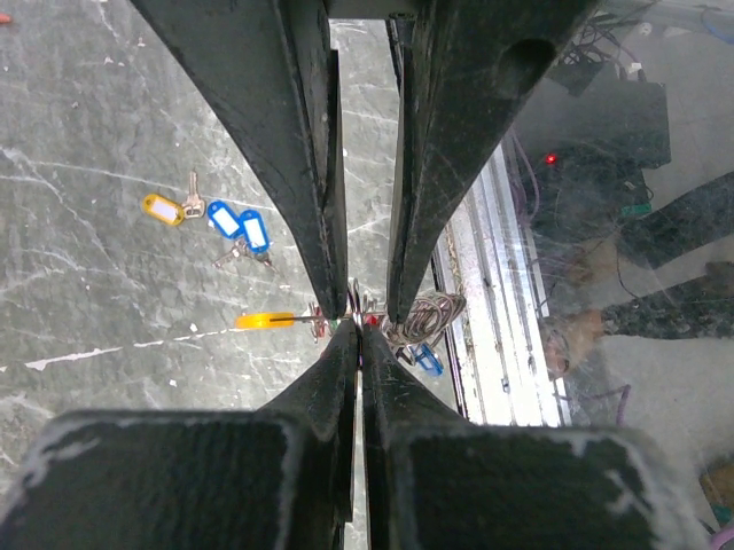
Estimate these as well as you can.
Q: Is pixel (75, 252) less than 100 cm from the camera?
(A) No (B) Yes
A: (B) Yes
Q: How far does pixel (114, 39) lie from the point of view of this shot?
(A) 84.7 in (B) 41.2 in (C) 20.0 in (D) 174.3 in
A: (C) 20.0 in
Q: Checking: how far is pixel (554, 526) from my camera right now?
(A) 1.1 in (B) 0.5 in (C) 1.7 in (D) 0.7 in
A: (A) 1.1 in
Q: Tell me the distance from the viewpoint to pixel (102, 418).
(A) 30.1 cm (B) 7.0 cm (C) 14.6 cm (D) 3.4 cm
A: (D) 3.4 cm
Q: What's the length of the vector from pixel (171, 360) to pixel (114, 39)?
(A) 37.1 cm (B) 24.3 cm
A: (A) 37.1 cm
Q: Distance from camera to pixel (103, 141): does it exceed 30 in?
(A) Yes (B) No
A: (B) No
